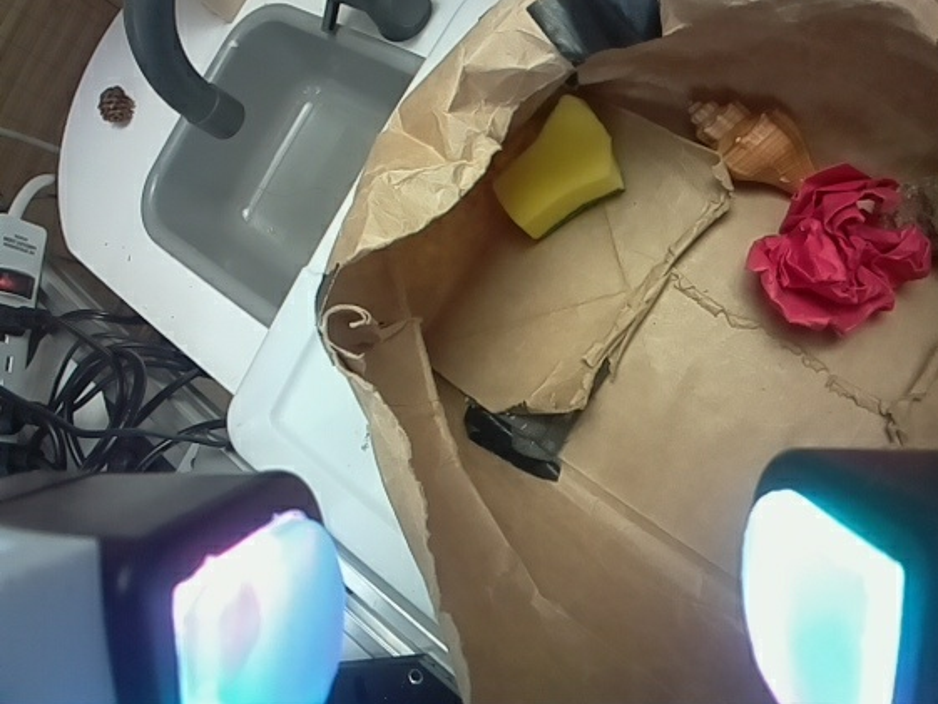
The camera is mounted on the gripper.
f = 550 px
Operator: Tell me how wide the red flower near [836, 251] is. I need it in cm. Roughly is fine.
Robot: 5
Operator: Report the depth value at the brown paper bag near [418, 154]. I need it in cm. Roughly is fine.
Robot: 17
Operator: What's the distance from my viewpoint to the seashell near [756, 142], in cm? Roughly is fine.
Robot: 22
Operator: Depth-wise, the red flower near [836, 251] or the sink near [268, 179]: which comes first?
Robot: red flower
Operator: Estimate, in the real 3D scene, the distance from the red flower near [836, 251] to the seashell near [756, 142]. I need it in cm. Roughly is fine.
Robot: 6
